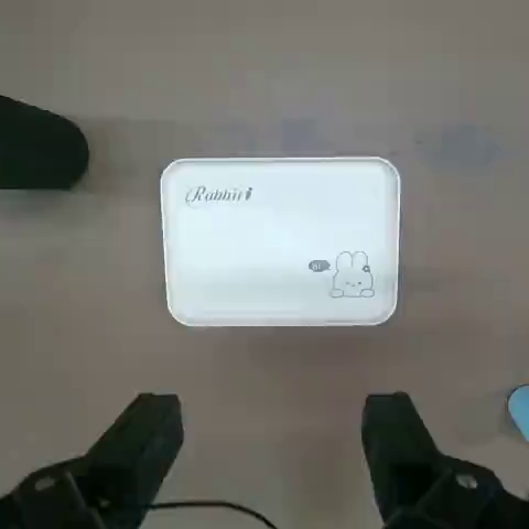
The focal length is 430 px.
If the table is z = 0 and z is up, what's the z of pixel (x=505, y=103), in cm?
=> Its height is 0.0 centimetres.
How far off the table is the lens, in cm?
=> The camera is at 56.5 centimetres.
